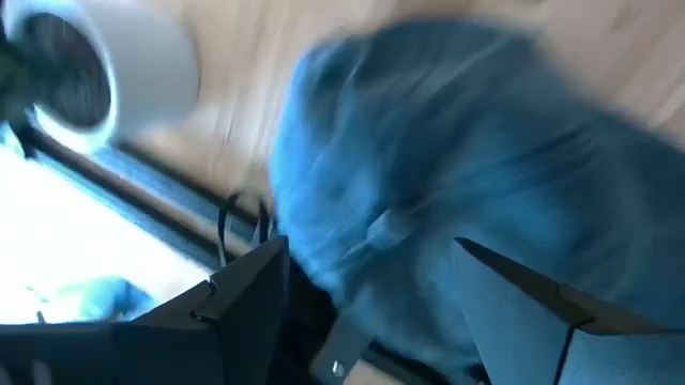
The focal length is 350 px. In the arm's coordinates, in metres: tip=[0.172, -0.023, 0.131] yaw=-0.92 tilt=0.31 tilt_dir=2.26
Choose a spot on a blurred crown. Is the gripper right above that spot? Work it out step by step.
Blurred crown: at (450, 160)
Where the gripper would land: (418, 168)
Error right in the picture ≈ 0.017 m
Error up in the picture ≈ 0.004 m
Picture right, in the arm's axes = (cos(yaw), sin(yaw)) = (cos(-0.92), sin(-0.92)) = (0.606, -0.796)
Picture up, in the arm's axes = (-sin(yaw), cos(yaw)) = (0.796, 0.606)
Move = error right × picture right + error up × picture up = 0.017 × (0.606, -0.796) + 0.004 × (0.796, 0.606) = (0.013, -0.011) m
Target = tip + move = (0.172, -0.023) + (0.013, -0.011) = (0.185, -0.034) m
Length of the move = √(0.013² + (-0.011)²) = 0.017 m
Lined up (within 0.02 m)? 0.017 < 0.02, so yes
